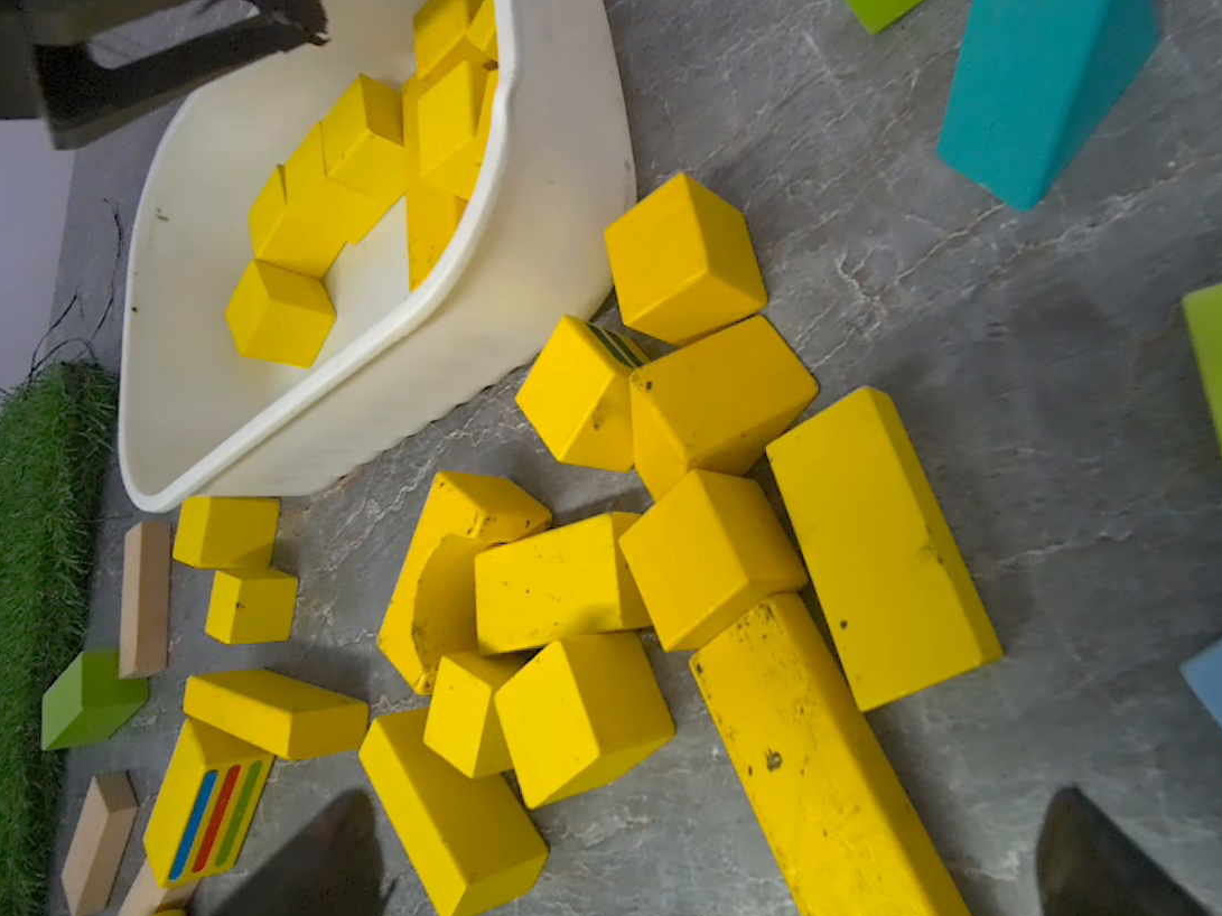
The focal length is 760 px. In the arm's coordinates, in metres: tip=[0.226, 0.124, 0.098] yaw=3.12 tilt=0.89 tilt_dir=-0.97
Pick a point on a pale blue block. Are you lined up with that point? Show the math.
Pale blue block: pixel (1065, 20)
Spot straight below the gripper: (943, 738)
Gap right in the picture ≈ 0.041 m
Gap up in the picture ≈ 0.130 m
Picture right, in the arm's axes = (cos(yaw), sin(yaw)) = (cos(3.12), sin(3.12)) = (-1.000, 0.022)
Picture up, in the arm's axes = (-sin(yaw), cos(yaw)) = (-0.022, -1.000)
Move = gap right * picture right + gap up * picture up = 0.041 * (-1.000, 0.022) + 0.130 * (-0.022, -1.000) = (-0.044, -0.129) m
Target = tip + move = (0.226, 0.124) + (-0.044, -0.129) = (0.182, -0.005) m
Length of the move = sqrt((-0.044)^2 + (-0.129)^2) = 0.136 m
Lined up (within 0.02 m)? 0.136 >= 0.02, so no
